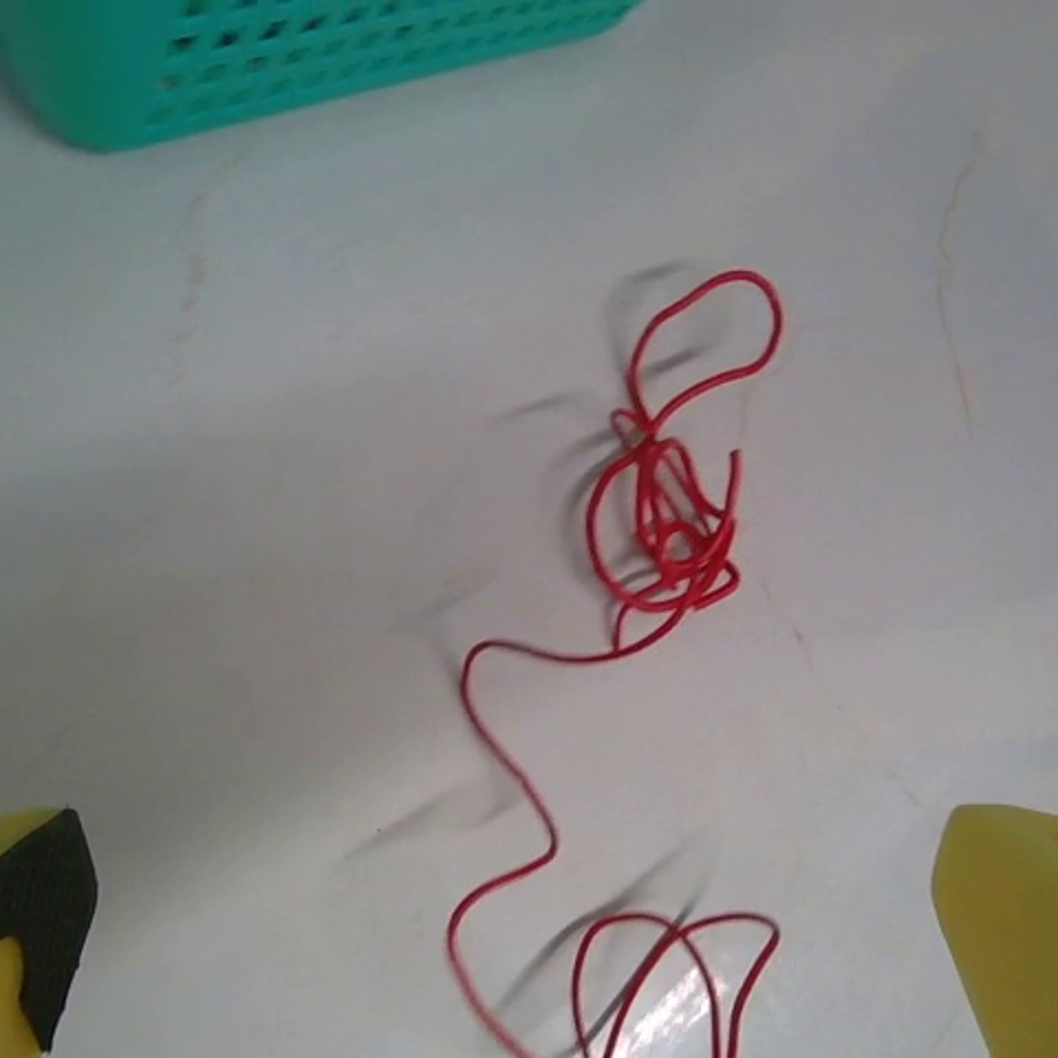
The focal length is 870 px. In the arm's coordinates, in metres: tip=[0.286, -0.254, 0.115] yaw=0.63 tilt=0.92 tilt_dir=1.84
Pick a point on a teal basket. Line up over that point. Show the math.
Teal basket: at (342, 56)
Where the gripper would land: (309, 867)
Offset right in the picture: about -0.014 m (measured parallel to the ground, though from here the point appears right of the landing spot)
Offset up in the picture: about 0.184 m
Picture right, in the arm's axes = (cos(yaw), sin(yaw)) = (cos(0.63), sin(0.63)) = (0.808, 0.589)
Picture up, in the arm's axes = (-sin(yaw), cos(yaw)) = (-0.589, 0.808)
Move = offset right * picture right + offset up * picture up = -0.014 * (0.808, 0.589) + 0.184 * (-0.589, 0.808) = (-0.120, 0.140) m
New position = tip + move = (0.286, -0.254) + (-0.120, 0.140) = (0.166, -0.114) m
Length of the move = sqrt((-0.120)^2 + 0.140^2) = 0.184 m
Lined up to begin with (within 0.02 m)? 0.184 >= 0.02, so no
